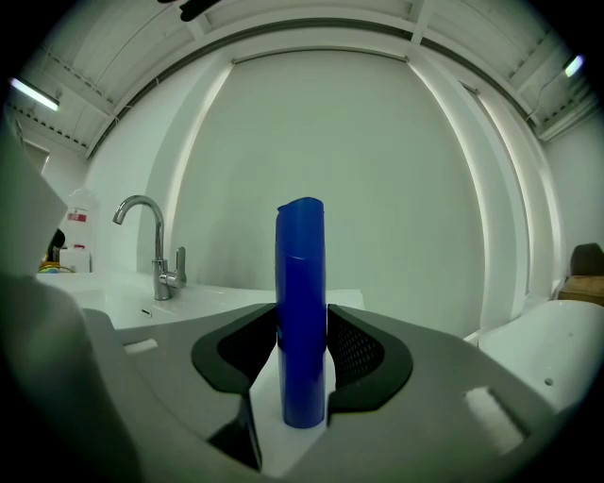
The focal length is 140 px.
distance camera to the blue bottle near (300, 310):
7 cm
distance camera to the spot at (269, 292):
31 cm
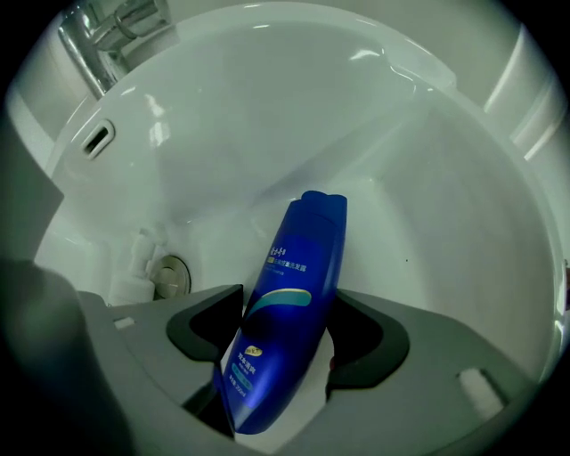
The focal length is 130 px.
distance camera to the blue bottle near (286, 329):
6 cm
distance camera to the spot at (280, 194):
12 cm
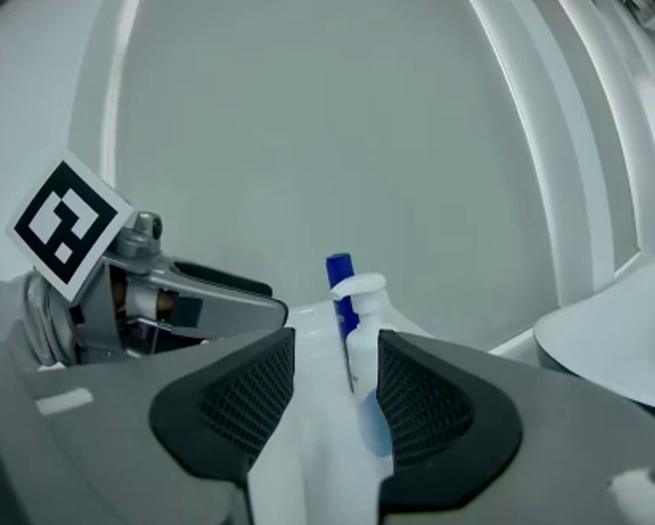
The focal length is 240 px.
distance camera to the spot at (251, 305):
16 cm
distance camera to the spot at (220, 311):
16 cm
